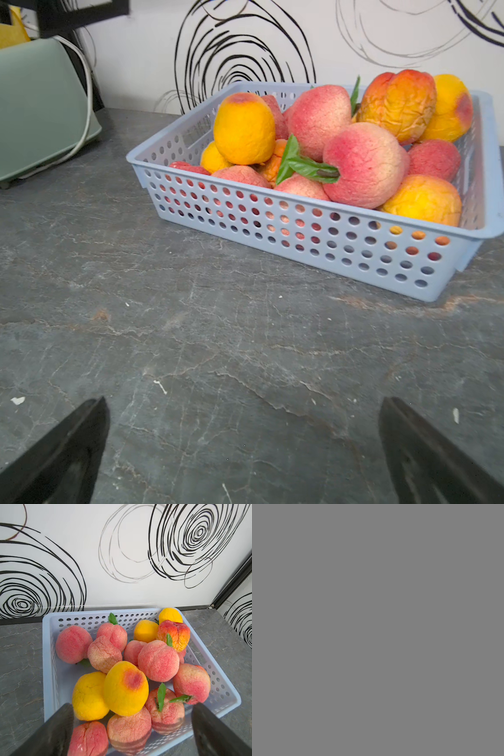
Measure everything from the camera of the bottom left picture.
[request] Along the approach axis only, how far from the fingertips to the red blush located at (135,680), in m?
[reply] 0.093
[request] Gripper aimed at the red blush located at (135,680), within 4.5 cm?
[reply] No.
